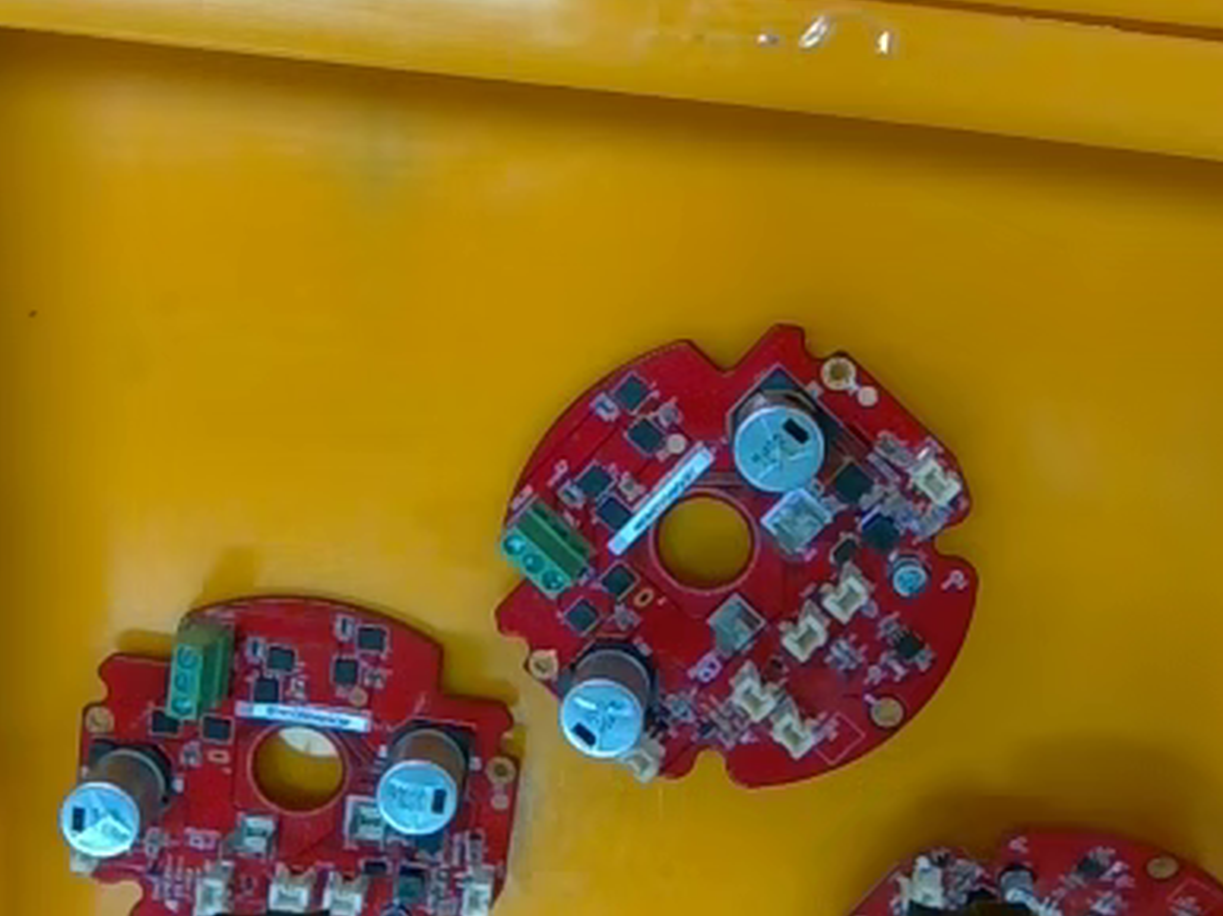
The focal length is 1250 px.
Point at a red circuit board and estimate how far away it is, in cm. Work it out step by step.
Pixel: (359, 683)
Edges: (81, 746), (510, 829)
Apparent span = √((510 - 81)² + (829 - 746)²) = 437 px
True span ≈ 9.2 cm
Distance from the camera = focal length × true span / apparent span = 1250 × 9.2 / 437 = 26.3 cm
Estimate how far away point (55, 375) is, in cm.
24.4
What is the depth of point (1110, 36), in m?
0.160
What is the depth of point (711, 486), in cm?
24.2
